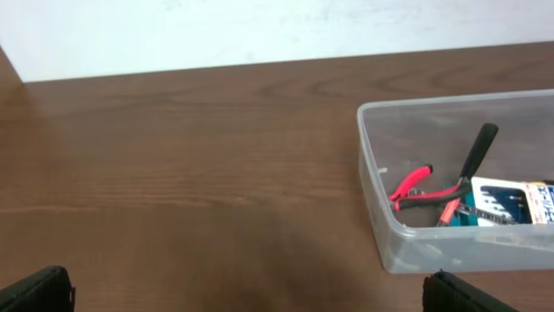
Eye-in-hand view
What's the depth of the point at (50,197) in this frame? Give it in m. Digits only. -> 0.495
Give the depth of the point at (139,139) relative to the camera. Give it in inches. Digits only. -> 22.7
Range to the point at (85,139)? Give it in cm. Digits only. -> 58.6
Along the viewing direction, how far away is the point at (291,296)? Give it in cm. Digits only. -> 37.8
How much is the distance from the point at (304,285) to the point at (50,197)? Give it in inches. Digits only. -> 15.0
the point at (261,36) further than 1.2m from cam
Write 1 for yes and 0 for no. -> 0
